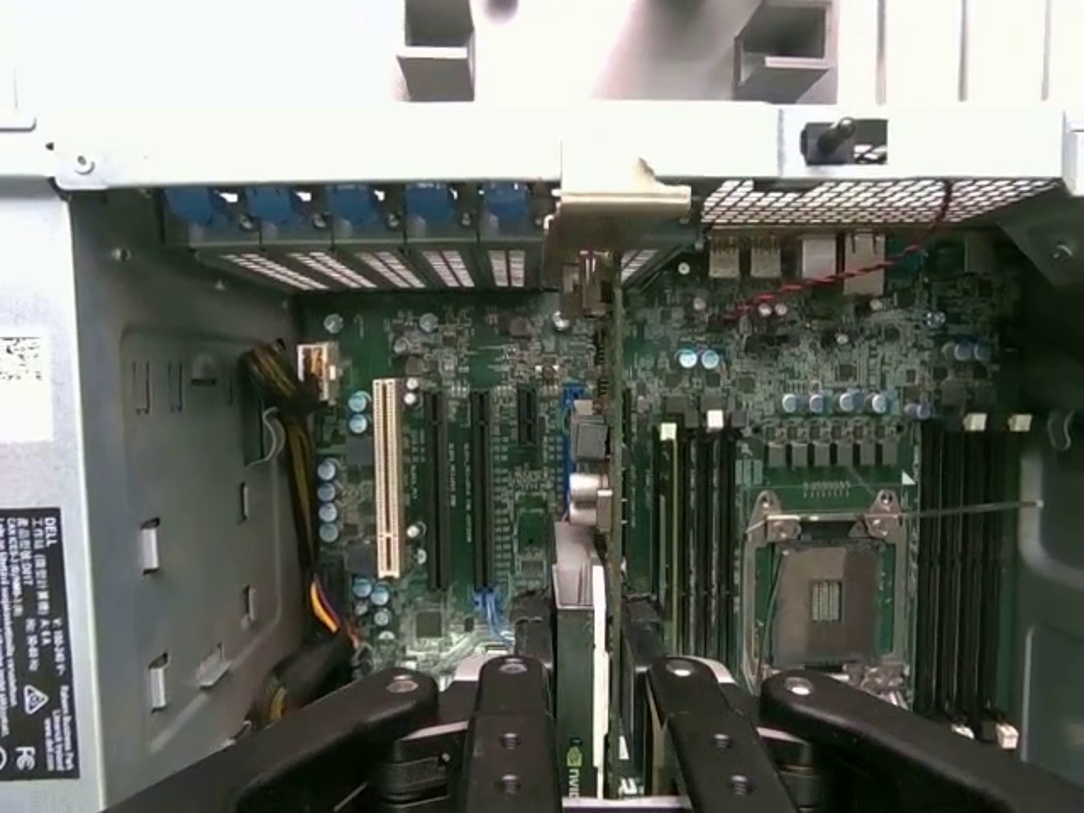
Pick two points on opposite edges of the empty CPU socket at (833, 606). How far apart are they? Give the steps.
Actual span ≈ 4.7 cm
Edges: (776, 604), (877, 608)
Span in pixels = √((877 - 776)² + (608 - 604)²) = 101 px
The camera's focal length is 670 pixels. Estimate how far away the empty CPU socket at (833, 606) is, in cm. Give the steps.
Depth = focal length · actual span / span in pixels = 670 · 4.7 / 101 = 31.2 cm
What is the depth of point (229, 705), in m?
0.22
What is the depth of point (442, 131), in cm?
14.3
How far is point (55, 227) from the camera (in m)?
0.15
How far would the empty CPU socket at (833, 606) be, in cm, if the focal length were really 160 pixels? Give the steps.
Depth = focal length · actual span / span in pixels = 160 · 4.7 / 101 = 7.4 cm
